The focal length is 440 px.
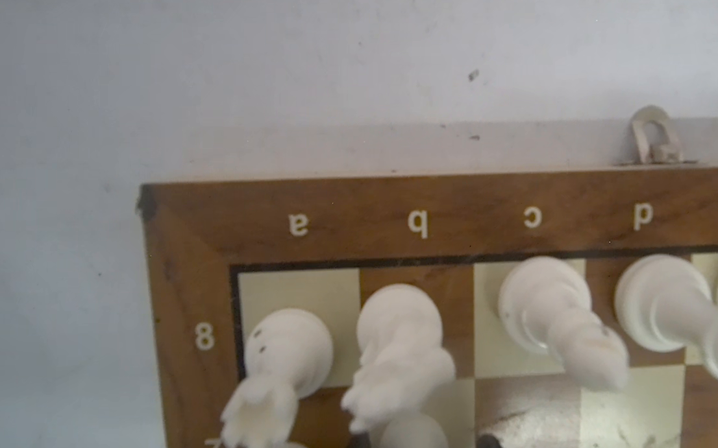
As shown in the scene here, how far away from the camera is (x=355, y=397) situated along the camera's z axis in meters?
0.07

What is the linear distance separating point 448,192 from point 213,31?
0.06 m

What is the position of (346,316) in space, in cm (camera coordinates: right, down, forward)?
(-0.2, 1.9, 9.8)

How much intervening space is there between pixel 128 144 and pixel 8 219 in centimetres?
3.3

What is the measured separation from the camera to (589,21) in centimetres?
9.9

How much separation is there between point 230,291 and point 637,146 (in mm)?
102

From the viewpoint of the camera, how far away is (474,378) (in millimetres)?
99

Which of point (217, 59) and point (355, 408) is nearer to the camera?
point (355, 408)

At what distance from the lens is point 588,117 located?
102mm

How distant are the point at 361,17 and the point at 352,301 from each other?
0.06 metres

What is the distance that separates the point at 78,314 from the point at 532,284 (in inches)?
4.28

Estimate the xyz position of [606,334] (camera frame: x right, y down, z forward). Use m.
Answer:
(0.040, 0.017, 0.066)

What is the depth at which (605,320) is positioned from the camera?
0.09 metres

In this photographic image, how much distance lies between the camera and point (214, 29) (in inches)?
4.18

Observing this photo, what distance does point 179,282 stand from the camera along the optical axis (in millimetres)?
100

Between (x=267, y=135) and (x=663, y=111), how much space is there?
0.325 ft

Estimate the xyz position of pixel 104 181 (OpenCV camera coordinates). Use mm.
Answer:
(-59, -10, 114)

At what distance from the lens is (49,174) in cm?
11.4

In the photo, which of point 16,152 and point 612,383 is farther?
point 16,152

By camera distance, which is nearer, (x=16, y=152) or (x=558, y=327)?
(x=558, y=327)

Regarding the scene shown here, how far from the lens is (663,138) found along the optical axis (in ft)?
0.33
